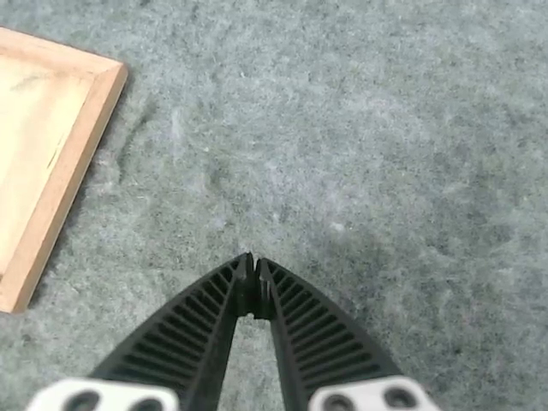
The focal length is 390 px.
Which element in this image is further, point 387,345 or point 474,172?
point 474,172

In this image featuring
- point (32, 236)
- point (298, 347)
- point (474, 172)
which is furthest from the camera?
point (474, 172)

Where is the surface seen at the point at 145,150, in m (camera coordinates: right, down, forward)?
(-0.066, -0.027, 0.188)

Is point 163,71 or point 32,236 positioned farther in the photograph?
point 163,71

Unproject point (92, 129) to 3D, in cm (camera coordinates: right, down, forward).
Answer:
(-8.8, -3.5, 18.0)

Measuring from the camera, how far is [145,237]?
0.583ft

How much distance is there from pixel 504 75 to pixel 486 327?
132 mm

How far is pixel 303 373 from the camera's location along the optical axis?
0.271ft

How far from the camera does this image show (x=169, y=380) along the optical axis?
0.262 ft

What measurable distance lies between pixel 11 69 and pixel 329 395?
21.5 centimetres

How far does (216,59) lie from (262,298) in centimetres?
13.6

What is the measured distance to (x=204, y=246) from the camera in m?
0.18

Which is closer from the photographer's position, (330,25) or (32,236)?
(32,236)

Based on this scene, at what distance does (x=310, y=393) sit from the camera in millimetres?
77

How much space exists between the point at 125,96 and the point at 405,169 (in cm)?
14.5

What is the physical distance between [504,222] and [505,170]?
1.05 inches

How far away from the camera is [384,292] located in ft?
0.58

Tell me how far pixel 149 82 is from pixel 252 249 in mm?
101

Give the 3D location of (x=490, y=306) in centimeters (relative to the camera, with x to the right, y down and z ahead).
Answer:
(9.5, 4.6, 17.6)

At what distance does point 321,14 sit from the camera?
0.21m

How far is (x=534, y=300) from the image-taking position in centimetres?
17.8

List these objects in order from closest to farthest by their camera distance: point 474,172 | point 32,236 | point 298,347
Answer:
point 298,347
point 32,236
point 474,172

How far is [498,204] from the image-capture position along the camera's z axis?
0.618 ft
